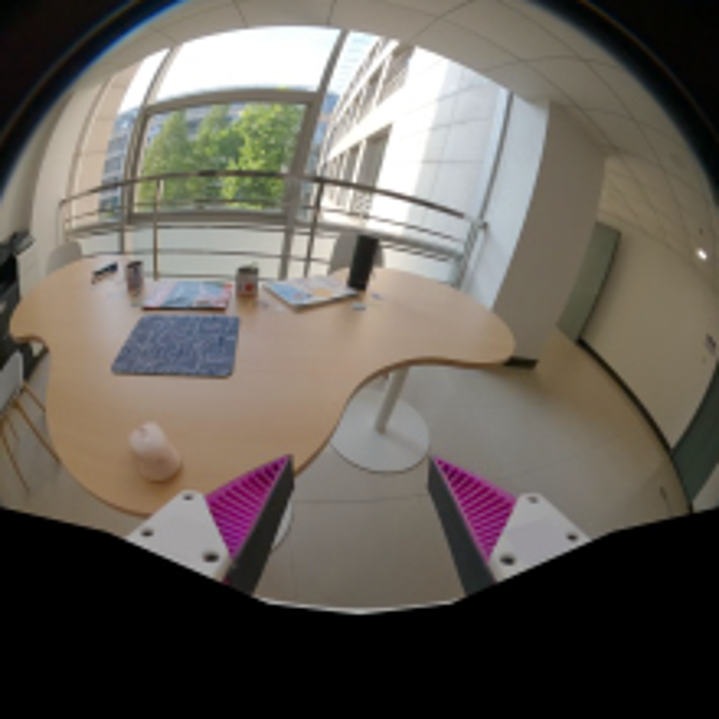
Q1. Does the photo show a door? Write 1 for yes and 0 for no.
A1. 1

Q2. Find a dark cup and give the pixel.
A2. column 364, row 263

Q3. How far into the scene is the curved wooden table at column 321, row 357, counting from the camera in feet? Digits only.
A3. 2.2

